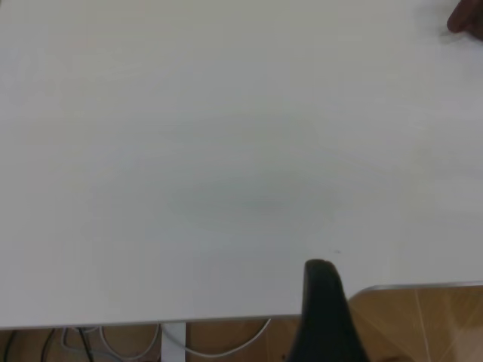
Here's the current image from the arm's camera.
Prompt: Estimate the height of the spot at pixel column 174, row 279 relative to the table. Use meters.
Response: Its height is 0.000 m.

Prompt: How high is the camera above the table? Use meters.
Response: The camera is at 0.461 m.

